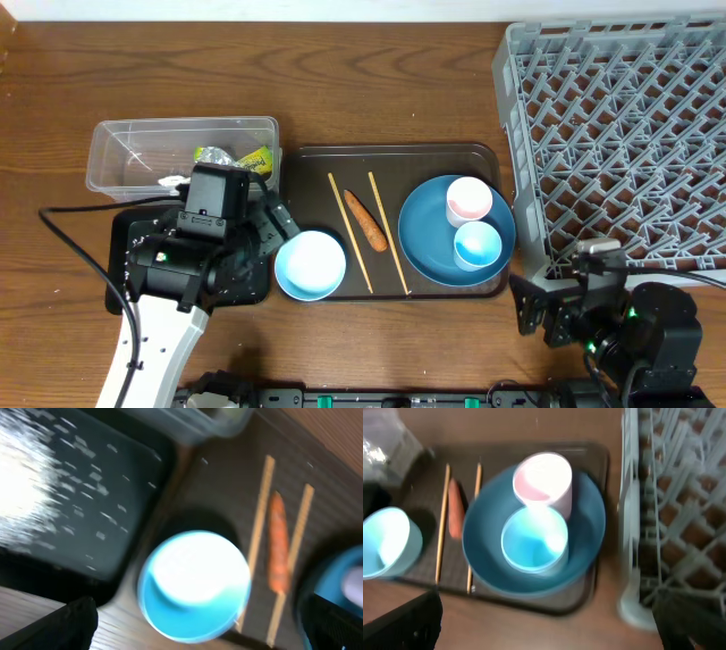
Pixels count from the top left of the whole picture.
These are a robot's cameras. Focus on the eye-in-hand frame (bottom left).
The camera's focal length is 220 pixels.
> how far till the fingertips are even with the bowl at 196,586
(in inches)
5.4 inches
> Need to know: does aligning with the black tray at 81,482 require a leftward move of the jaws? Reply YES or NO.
YES
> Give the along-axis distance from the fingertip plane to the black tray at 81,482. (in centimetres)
15.3 centimetres
